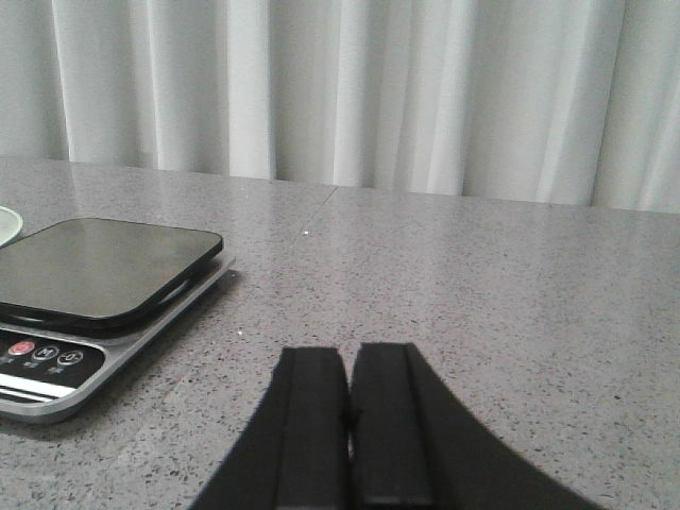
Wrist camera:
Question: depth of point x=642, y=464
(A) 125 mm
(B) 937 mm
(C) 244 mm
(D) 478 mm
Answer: C

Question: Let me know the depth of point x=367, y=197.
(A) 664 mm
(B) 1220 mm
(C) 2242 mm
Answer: A

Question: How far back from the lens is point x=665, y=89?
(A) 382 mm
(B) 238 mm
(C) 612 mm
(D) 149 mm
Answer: C

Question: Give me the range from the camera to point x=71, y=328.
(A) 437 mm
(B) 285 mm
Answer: B

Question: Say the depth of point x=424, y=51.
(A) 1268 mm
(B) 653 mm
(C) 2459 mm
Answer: B

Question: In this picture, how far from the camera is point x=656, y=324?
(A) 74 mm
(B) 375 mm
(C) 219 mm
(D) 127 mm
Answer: B

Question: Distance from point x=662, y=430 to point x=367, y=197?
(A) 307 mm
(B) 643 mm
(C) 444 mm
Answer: C

